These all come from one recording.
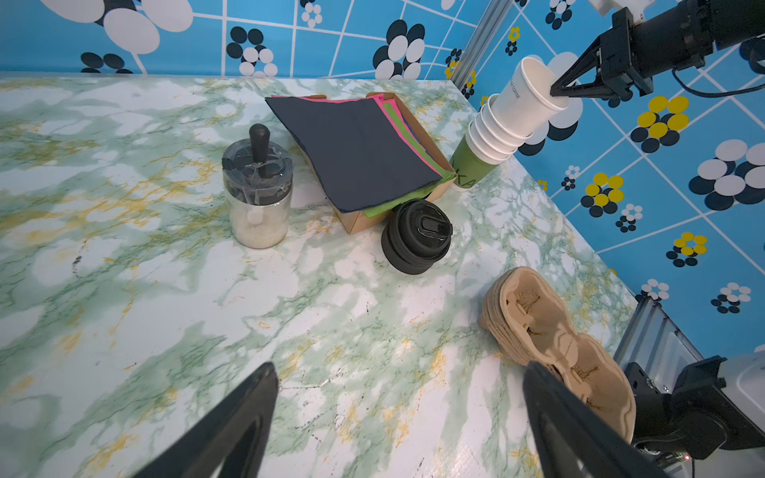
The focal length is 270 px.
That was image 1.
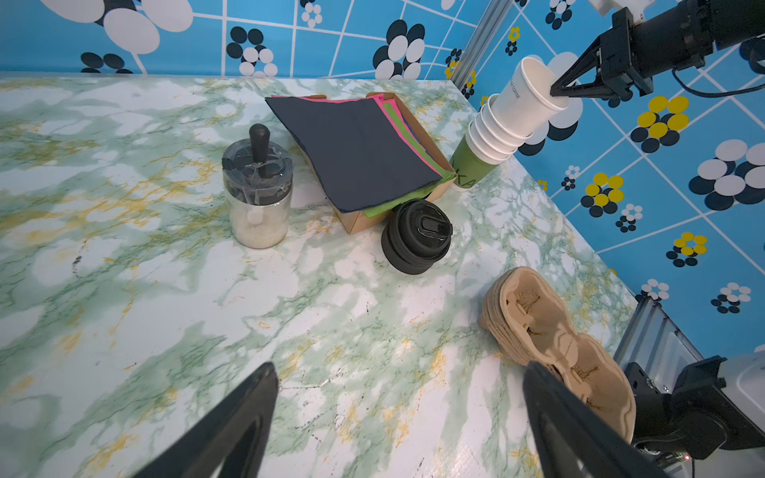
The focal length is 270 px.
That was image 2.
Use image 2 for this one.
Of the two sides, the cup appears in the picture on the right.
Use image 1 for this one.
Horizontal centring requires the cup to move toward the left.
